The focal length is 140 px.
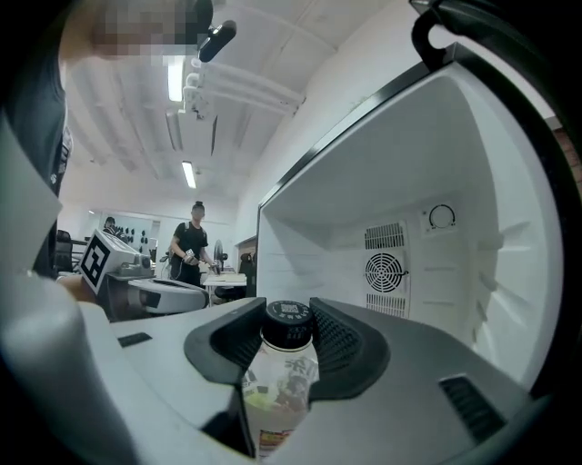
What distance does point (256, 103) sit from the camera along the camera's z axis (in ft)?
4.265

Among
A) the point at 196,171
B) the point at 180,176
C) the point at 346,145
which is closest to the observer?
the point at 346,145

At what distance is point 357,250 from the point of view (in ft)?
1.055

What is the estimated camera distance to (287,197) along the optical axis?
0.253 m

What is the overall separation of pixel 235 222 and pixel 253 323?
15.581 ft

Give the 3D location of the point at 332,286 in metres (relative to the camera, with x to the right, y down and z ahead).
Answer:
(0.121, 0.163, 0.374)

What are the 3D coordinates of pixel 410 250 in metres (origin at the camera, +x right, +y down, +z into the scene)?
(0.231, 0.038, 0.214)

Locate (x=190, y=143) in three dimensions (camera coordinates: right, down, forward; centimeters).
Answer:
(-170.4, -147.6, 180.1)

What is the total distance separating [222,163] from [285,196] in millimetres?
3514

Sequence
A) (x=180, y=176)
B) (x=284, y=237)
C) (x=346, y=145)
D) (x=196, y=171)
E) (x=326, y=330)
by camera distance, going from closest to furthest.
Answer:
(x=326, y=330), (x=346, y=145), (x=284, y=237), (x=196, y=171), (x=180, y=176)

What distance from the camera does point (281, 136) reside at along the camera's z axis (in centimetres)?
175.7

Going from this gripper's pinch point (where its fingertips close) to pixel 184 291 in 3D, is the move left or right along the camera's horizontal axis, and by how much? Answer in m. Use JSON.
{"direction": "left", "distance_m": 0.124}

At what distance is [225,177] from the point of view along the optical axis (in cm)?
352.0

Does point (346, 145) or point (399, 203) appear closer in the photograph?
point (346, 145)

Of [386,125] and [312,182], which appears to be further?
[312,182]

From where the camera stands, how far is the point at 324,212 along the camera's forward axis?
0.307 m

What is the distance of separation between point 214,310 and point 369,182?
22.1 centimetres

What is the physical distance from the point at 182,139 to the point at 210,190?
2692 mm

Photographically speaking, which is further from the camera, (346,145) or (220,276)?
(220,276)

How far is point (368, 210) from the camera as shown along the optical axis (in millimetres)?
264

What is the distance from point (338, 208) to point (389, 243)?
134 mm

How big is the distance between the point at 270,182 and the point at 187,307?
193.6 centimetres

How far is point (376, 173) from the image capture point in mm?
153

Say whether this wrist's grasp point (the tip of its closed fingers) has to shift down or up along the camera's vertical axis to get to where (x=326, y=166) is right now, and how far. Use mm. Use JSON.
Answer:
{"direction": "up", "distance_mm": 134}

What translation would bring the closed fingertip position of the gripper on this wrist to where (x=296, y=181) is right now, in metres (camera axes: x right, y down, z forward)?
(0.015, -0.128, 0.095)

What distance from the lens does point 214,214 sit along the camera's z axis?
4220 millimetres

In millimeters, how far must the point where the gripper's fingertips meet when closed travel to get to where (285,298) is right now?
249
